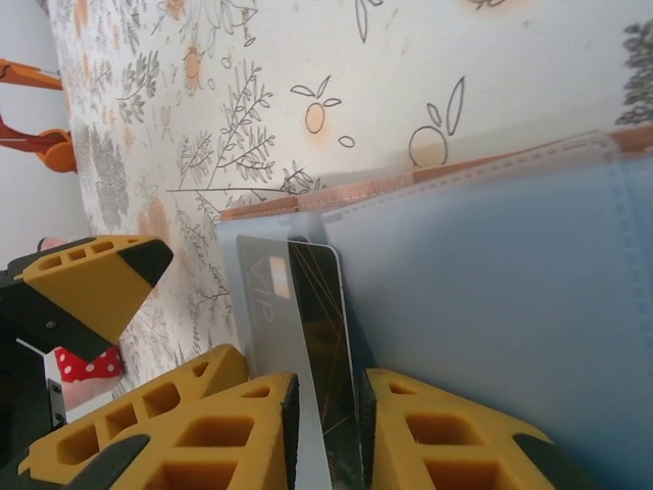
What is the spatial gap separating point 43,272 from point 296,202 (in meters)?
0.14

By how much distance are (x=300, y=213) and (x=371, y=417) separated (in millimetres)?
53

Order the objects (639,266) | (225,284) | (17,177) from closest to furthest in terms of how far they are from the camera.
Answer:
(639,266), (225,284), (17,177)

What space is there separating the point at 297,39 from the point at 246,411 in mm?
94

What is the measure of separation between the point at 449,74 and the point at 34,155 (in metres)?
0.67

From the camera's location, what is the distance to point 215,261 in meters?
0.19

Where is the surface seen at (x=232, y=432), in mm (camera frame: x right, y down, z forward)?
(-17, 34, 72)

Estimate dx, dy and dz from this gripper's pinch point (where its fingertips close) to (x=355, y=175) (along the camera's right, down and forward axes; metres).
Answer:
(0.006, -0.051, 0.007)

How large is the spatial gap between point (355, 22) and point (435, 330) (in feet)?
0.23

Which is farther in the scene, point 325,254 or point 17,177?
point 17,177

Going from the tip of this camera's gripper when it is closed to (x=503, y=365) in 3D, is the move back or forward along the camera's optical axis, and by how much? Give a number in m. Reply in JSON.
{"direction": "back", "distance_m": 0.023}

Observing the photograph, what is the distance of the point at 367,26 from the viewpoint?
0.291 ft

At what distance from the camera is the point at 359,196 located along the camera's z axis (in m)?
0.10

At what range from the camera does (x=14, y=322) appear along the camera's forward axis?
0.19 m

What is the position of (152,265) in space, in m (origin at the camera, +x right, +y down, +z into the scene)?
(-0.093, 0.012, 0.212)

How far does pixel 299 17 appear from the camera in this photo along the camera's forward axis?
0.11m

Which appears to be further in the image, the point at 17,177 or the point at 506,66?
the point at 17,177

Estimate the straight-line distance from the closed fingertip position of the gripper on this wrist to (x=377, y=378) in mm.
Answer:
14

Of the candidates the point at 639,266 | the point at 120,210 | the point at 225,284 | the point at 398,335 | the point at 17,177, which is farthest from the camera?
the point at 17,177

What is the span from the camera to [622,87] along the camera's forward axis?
0.179 feet

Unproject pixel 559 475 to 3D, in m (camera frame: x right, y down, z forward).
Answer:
(0.031, 0.031, 0.054)

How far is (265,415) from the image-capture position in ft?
0.23

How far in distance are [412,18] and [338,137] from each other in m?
0.03

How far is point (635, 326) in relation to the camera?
0.06m

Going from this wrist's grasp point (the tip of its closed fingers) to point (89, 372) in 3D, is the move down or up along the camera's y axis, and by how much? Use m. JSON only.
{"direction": "down", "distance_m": 0.114}

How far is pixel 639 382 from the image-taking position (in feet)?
0.19
